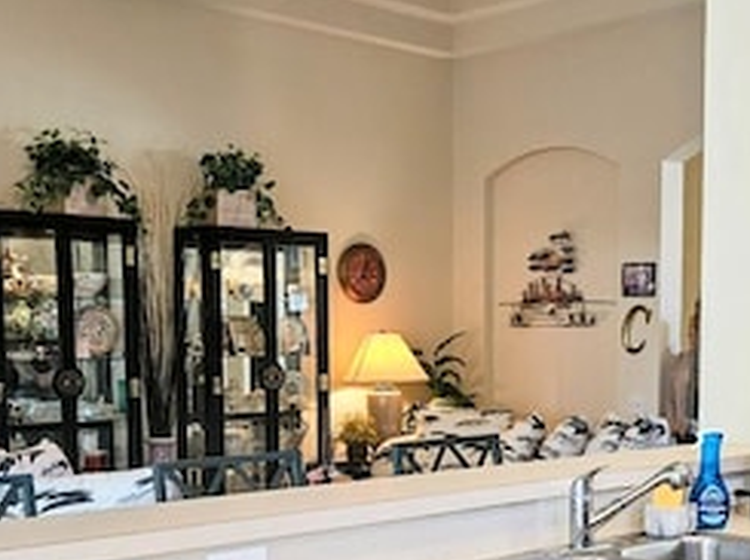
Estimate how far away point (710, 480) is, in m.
2.912
